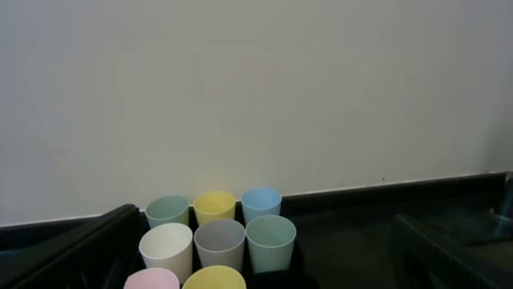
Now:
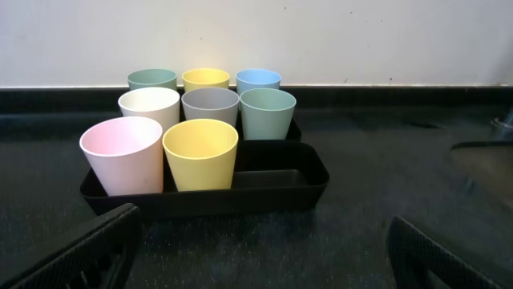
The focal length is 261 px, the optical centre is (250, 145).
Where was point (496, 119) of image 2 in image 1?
[491, 209]
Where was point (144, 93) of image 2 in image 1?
[161, 233]
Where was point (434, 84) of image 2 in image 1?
[424, 178]
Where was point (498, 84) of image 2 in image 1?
[487, 172]
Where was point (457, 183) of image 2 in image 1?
out of view
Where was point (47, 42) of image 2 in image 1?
[77, 181]
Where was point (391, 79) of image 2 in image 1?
[384, 179]
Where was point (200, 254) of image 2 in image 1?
out of view
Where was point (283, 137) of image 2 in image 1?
[287, 266]
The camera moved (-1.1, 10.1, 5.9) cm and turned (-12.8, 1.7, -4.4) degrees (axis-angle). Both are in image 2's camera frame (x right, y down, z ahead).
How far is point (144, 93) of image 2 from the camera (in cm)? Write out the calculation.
Same point in image 1: (161, 233)
Lens distortion: small
With the camera's turn undone = (161, 233) rotated by (12.8, -1.7, 4.4) degrees = (152, 165)
Disparity in y = 165 - 93 = 72 px
Pixels from centre = 165 - 145 = 20 px
Depth = (focal length * move down - pixels from centre * move ahead) / disparity = (261 * 10.1 - 20 * 5.9) / 72 = (2636.1 - 118) / 72 = 2518.1 / 72 = 35.0 cm
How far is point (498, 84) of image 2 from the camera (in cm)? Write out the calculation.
Same point in image 1: (487, 172)
Lens distortion: small
With the camera's turn undone = (487, 172) rotated by (12.8, -1.7, 4.4) degrees = (472, 131)
Disparity in y = 131 - 84 = 47 px
Pixels from centre = 131 - 145 = -14 px
Depth = (focal length * move down - pixels from centre * move ahead) / disparity = (261 * 10.1 - (-14) * 5.9) / 47 = (2636.1 - (-82.6)) / 47 = 2718.7 / 47 = 57.8 cm
